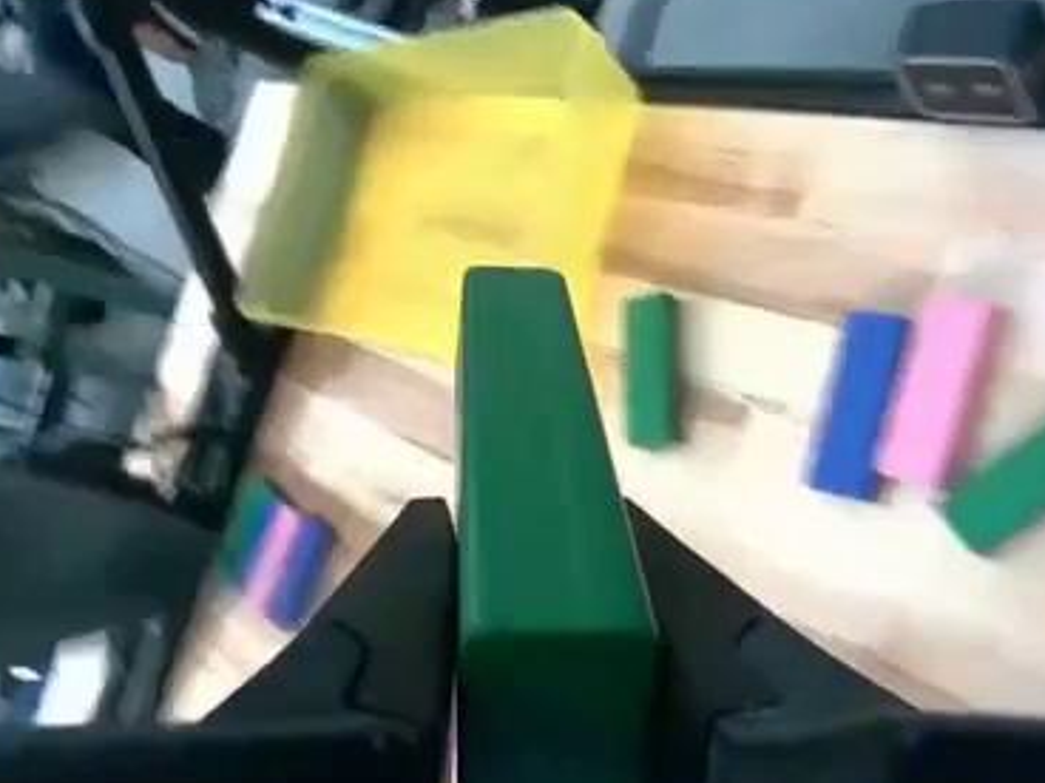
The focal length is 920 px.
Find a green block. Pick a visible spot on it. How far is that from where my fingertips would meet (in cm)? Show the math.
Where the fingertips would meet: at (514, 549), depth ≈ 11.0 cm
Green block: at (557, 625), depth ≈ 6.9 cm
Forward = object depth − fingertip depth = 6.9 − 11.0 = -4.1 cm
Right of the fingertips ≈ 0.0 cm
Down from the fingertips ≈ -0.1 cm
Straight-line distance = √(forward² + right² + down²) = √((-4.1)² + 0.0² + (-0.1)²) = 4.1 cm
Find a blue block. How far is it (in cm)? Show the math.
Location: (873, 339)
Edges: (842, 493), (878, 313)
Apparent span = √((878 − 842)² + (493 − 313)²) = 184 px
Real span ≈ 7.6 cm
Distance = focal length × real span / apparent span = 920 × 7.6 / 184 = 38.0 cm
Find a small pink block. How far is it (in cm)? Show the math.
Location: (955, 321)
Edges: (912, 484), (964, 299)
Apparent span = √((964 − 912)² + (484 − 299)²) = 192 px
Real span ≈ 7.5 cm
Distance = focal length × real span / apparent span = 920 × 7.5 / 192 = 35.9 cm
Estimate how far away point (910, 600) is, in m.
0.356
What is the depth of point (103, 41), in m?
0.557
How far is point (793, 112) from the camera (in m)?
0.439
